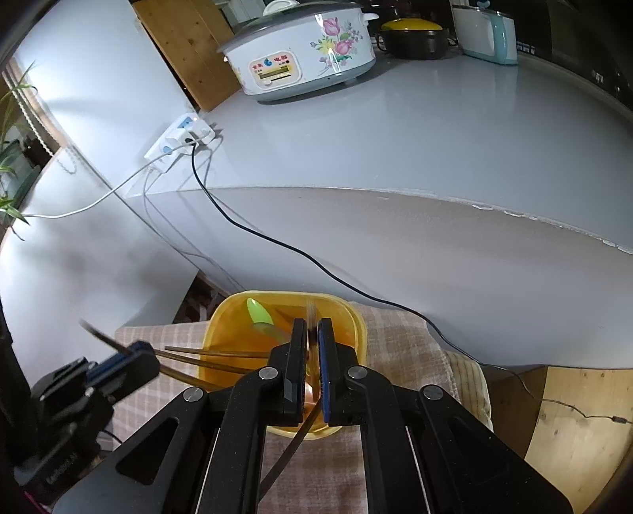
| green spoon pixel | <259, 312> |
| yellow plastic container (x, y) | <351, 316> |
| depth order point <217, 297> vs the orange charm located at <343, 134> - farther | not visible |
